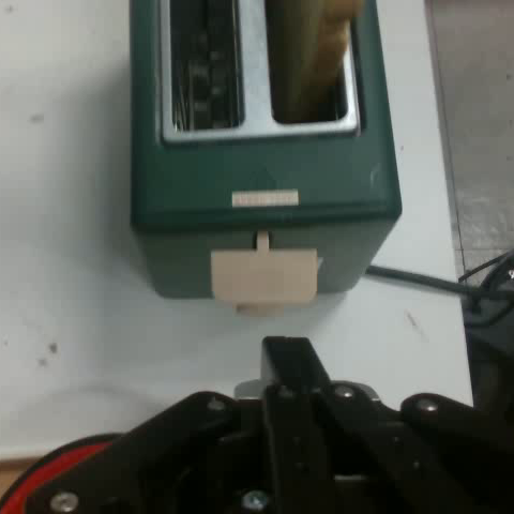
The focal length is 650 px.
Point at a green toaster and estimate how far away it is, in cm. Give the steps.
Pixel: (268, 203)
Edge pixels: (132, 153), (394, 153)
Size in pixels = 394 − 132 = 262 px
Physical size ≈ 12.2 cm
Distance = focal length × physical size / size in pixels = 650 × 12.2 / 262 = 30.3 cm
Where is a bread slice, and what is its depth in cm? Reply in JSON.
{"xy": [315, 53], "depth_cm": 29.8}
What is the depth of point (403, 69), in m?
0.483
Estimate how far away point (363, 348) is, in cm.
43.2
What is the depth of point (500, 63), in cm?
120.3
